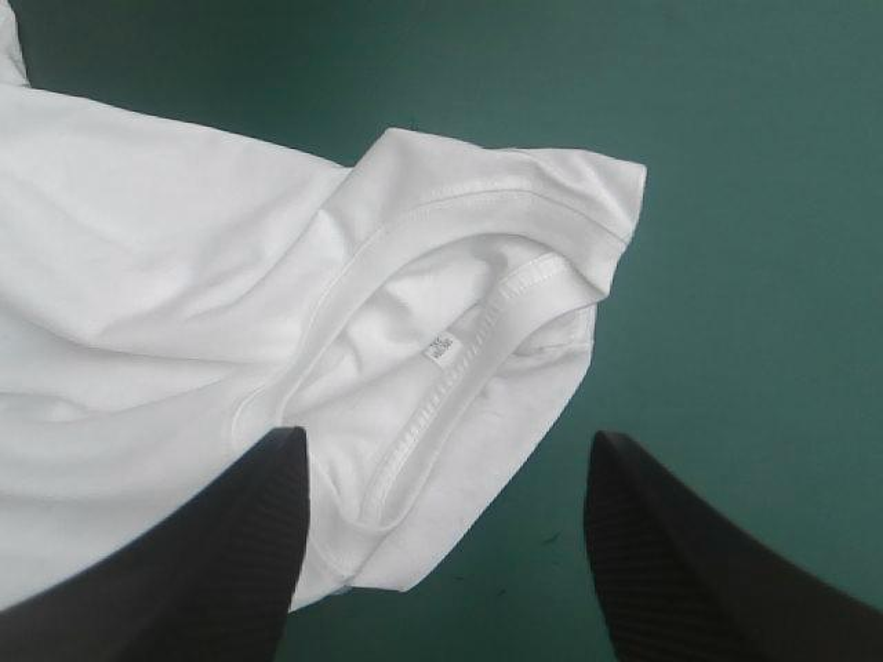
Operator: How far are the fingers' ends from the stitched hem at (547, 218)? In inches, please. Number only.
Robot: 7.3
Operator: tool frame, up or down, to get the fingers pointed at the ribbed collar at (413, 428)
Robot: down
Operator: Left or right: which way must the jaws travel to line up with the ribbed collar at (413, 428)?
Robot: left
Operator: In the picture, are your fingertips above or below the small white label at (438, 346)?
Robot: below
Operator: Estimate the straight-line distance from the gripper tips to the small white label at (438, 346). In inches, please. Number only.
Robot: 7.2
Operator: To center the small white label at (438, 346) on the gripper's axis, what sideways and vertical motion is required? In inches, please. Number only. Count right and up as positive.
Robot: (-0.1, -2.2)
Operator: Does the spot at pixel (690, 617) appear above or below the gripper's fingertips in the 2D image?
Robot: below
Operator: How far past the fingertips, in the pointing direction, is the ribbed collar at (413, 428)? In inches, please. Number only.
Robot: 6.2
